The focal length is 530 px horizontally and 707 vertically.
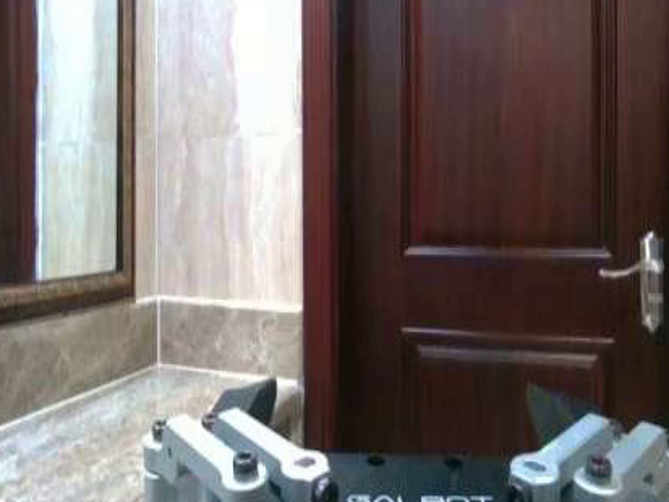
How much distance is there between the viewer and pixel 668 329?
94.2 cm

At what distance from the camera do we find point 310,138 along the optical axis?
3.516ft

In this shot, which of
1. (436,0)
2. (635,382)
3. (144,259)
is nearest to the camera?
(635,382)

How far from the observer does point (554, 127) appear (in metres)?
1.006

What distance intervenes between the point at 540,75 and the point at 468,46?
0.491 feet

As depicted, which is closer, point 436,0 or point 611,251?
point 611,251

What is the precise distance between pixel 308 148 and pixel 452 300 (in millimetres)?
376

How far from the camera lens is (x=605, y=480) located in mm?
123

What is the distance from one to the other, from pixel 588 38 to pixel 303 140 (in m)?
0.579

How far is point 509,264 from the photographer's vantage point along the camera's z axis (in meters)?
1.044

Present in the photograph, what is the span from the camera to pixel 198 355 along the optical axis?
1174 mm

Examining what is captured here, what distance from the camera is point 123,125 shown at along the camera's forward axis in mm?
1134

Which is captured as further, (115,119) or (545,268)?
(115,119)

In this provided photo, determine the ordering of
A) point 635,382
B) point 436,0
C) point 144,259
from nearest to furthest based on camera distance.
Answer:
1. point 635,382
2. point 436,0
3. point 144,259

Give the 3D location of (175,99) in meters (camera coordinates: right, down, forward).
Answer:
(-0.348, -0.254, 1.200)

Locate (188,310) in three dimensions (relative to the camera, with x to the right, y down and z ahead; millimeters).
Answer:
(-310, 94, 1181)

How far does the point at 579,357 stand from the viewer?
1004mm

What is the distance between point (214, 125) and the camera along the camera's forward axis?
1172mm

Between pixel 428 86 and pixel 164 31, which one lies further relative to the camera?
pixel 164 31

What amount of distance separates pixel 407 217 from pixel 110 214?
1.980 feet

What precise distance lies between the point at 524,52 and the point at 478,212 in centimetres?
25.7

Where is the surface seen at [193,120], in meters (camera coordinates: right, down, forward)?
(-0.305, -0.217, 1.187)

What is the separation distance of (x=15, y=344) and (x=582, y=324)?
3.256 ft
